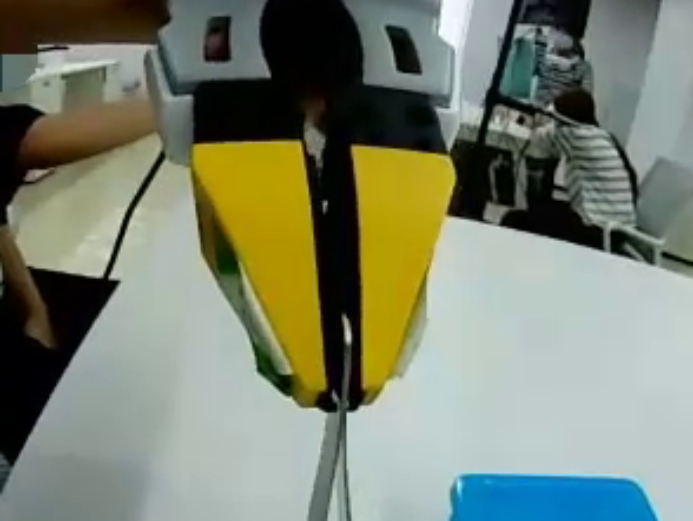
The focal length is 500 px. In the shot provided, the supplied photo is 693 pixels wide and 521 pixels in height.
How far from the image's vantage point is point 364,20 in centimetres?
12.7

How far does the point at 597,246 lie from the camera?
75.68 inches

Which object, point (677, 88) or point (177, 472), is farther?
point (677, 88)

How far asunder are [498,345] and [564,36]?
178.3 centimetres

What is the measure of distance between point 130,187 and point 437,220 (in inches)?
123.27

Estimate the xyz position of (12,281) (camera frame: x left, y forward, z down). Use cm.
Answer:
(56.2, 71.3, 0.8)

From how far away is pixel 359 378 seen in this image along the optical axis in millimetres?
75

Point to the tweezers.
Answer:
[321, 500]

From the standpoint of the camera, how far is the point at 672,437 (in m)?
0.36

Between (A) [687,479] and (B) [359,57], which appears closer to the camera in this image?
(B) [359,57]

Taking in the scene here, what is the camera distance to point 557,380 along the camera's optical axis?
0.41 metres

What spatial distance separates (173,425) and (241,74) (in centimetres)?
24.5

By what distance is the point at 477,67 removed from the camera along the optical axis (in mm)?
3897

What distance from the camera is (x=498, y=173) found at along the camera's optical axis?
2322mm

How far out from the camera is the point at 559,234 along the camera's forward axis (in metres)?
2.03

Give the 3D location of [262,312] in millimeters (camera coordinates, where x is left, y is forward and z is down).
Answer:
(13, 75, 8)

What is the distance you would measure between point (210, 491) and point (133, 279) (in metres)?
0.26

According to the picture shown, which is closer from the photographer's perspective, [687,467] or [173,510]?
[173,510]
